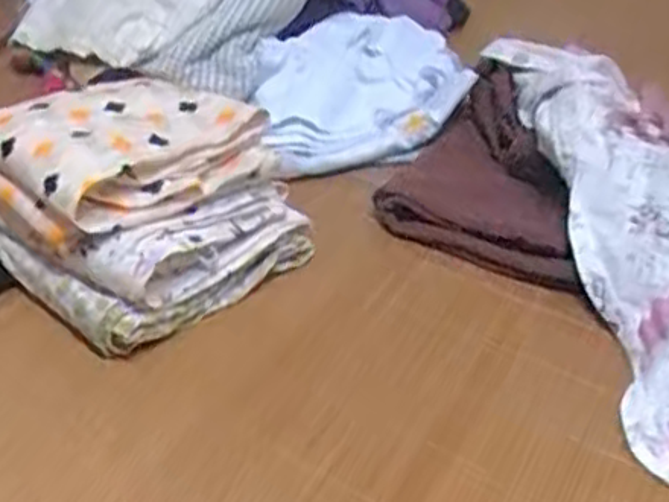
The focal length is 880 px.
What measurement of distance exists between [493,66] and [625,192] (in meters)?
0.243

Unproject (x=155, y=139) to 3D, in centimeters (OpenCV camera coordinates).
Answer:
(-14.2, -8.9, 70.2)

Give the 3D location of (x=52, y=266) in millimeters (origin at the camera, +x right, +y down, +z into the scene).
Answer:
(-215, 12, 672)

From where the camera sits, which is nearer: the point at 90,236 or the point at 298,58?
the point at 90,236

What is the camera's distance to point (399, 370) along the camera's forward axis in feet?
2.315

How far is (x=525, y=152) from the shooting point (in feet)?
2.810

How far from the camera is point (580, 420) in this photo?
25.10 inches

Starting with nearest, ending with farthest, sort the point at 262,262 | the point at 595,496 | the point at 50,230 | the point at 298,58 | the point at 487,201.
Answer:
the point at 595,496 < the point at 50,230 < the point at 262,262 < the point at 487,201 < the point at 298,58

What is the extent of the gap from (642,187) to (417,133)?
0.254 m

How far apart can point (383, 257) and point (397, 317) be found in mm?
75

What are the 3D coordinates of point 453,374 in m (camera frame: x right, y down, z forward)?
(0.094, 0.098, 0.699)

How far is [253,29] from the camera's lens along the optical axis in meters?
0.971

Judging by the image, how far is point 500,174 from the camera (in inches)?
33.97

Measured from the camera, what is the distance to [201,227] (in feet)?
2.231

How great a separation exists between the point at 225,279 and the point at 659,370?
33.2 cm

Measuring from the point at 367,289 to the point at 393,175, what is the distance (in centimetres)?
15.5

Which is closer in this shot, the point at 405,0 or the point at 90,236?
the point at 90,236

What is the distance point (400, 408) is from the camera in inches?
26.21

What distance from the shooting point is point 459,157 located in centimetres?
89.2

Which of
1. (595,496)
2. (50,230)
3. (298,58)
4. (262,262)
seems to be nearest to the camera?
(595,496)

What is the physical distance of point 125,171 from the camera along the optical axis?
0.652m

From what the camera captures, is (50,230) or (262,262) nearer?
(50,230)

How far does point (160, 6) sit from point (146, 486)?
1.891 feet
